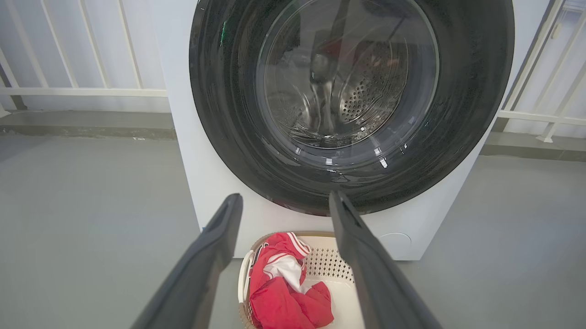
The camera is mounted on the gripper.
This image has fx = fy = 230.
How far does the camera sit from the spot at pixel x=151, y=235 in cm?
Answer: ~65.2 cm.
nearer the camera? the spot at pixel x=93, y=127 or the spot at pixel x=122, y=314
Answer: The spot at pixel x=122, y=314.
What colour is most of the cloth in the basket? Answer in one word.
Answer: Red
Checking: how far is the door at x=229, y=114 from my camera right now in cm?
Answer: ~36.2 cm.
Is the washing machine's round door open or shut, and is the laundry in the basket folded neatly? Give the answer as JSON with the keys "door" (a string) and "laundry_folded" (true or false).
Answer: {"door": "shut", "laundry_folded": false}
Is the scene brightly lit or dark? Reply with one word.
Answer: Bright
